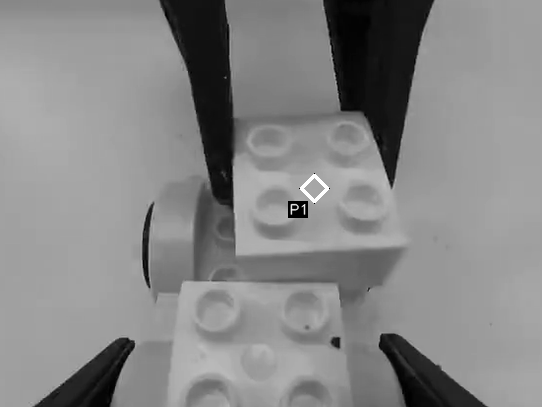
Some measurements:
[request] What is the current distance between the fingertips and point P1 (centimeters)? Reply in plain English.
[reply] Distance is 4.4 centimetres.
